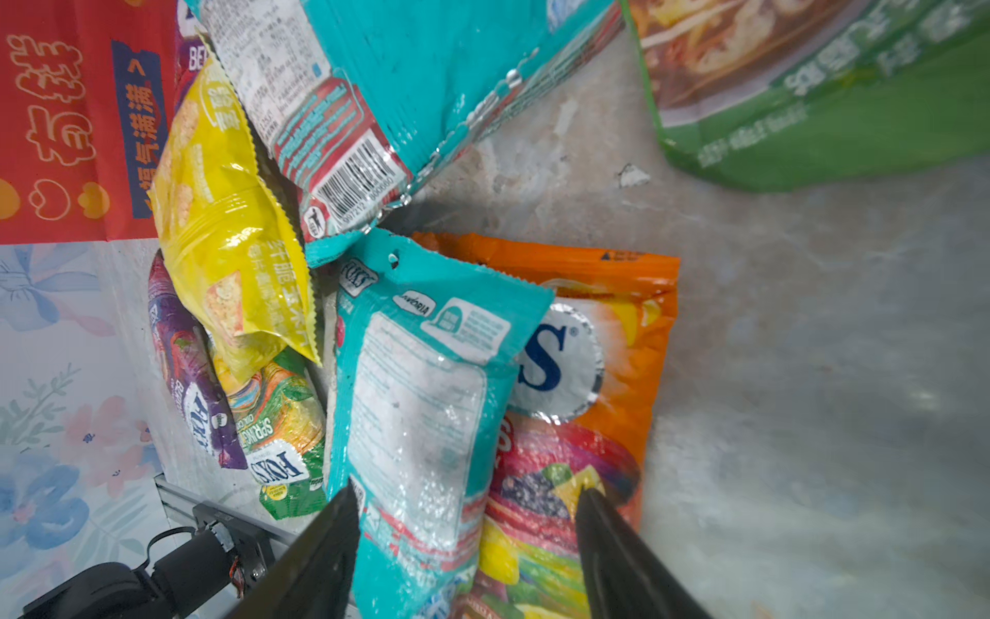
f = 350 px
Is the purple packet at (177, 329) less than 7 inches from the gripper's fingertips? no
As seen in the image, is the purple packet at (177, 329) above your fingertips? Yes.
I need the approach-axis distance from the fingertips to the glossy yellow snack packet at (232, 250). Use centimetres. Around 8.5 centimetres to go.
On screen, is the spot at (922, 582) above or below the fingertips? In the photo, the spot at (922, 582) is below the fingertips.
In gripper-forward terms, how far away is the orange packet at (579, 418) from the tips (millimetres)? 19 millimetres.
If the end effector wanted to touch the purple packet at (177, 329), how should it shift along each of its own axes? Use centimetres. It's 22.4 centimetres left, 4.7 centimetres down and 17.6 centimetres forward.
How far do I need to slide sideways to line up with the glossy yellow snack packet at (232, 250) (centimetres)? My estimate is 10.0 centimetres left.
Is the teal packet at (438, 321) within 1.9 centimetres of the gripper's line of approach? no
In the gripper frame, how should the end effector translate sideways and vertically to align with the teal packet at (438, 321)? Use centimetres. To center the teal packet at (438, 321) on the tool axis, the gripper moves 0.8 centimetres left and 3.6 centimetres up.
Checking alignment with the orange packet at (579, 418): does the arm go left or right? right
